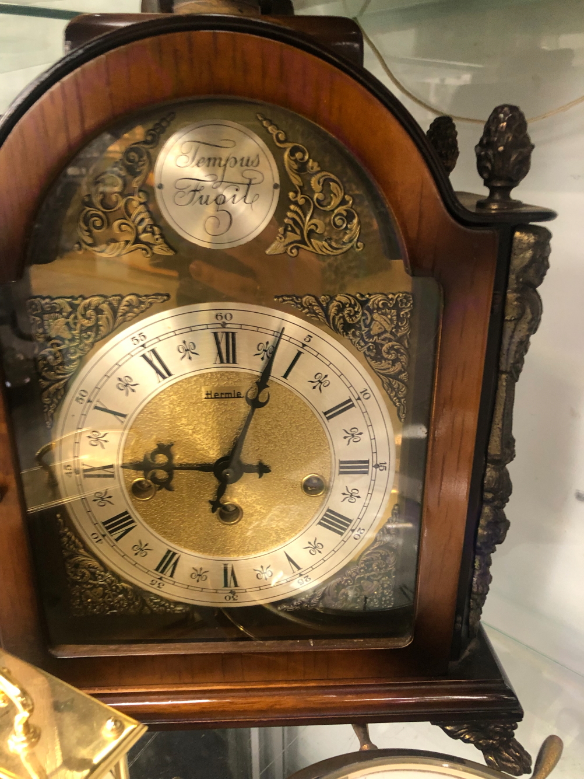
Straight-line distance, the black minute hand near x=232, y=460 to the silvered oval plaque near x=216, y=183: 12 centimetres.
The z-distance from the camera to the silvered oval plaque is 31 centimetres.
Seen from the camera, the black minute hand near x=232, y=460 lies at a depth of 35 centimetres.
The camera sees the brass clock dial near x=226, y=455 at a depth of 35 centimetres.
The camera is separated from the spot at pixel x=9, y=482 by 34 centimetres.
